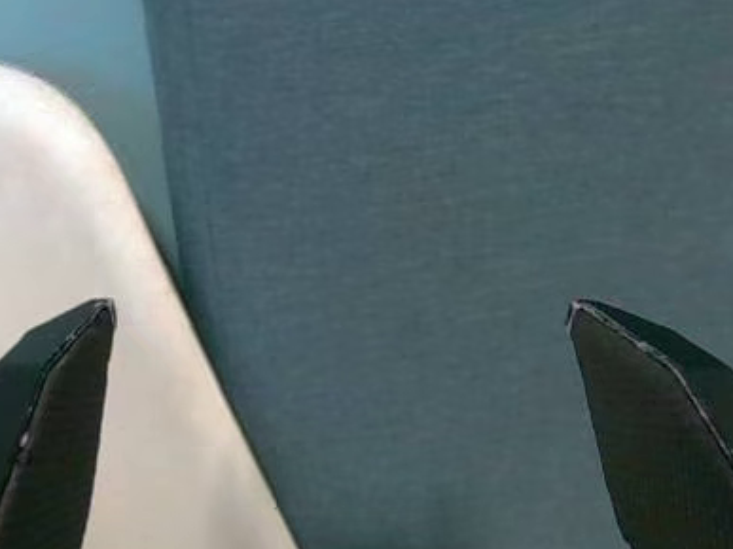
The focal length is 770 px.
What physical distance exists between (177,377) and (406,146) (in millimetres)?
95

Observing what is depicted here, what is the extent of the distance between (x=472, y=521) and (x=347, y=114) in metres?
0.157

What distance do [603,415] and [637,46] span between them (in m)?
0.125

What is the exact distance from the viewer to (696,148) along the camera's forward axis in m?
0.223

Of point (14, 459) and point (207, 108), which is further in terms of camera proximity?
point (207, 108)

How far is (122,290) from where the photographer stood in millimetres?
219

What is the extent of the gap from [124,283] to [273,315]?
0.146ft

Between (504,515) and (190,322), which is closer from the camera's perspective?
(190,322)

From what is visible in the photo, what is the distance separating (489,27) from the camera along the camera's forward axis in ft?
0.622

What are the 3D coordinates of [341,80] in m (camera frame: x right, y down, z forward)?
(-0.006, -0.047, 0.188)

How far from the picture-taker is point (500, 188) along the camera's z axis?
214 mm

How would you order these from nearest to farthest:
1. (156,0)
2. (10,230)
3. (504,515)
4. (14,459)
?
(14,459) → (156,0) → (10,230) → (504,515)

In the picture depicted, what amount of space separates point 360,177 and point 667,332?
0.114 metres

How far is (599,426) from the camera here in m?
0.113

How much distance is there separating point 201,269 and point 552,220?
0.099 metres

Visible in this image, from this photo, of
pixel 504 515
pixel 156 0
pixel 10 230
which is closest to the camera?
pixel 156 0

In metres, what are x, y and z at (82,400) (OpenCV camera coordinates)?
(-0.035, 0.015, 0.093)

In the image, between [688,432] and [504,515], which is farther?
[504,515]

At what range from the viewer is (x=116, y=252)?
0.713ft

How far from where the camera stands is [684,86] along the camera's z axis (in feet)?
0.693

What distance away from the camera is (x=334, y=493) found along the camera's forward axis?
0.256m

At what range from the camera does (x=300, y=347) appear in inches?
8.92

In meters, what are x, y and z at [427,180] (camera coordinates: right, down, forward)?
(0.016, -0.025, 0.208)
